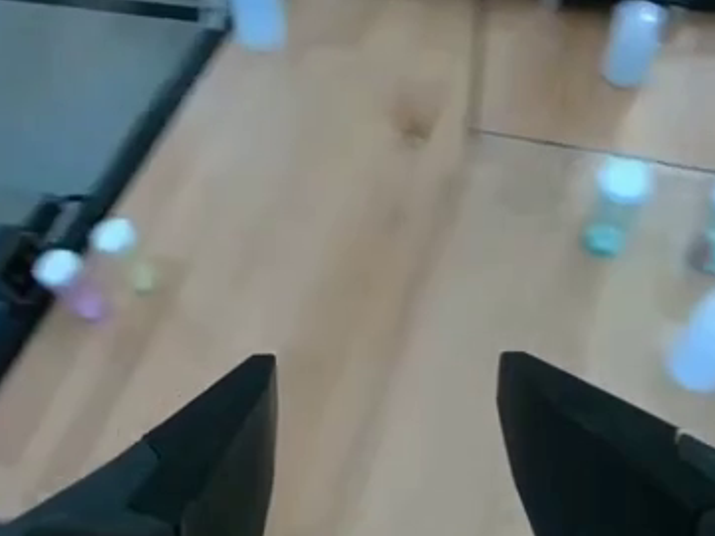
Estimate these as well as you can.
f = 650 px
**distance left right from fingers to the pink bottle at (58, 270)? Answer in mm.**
Left by 200 millimeters

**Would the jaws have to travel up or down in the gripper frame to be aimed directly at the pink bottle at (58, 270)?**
Down

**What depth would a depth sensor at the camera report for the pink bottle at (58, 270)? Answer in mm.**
431 millimeters

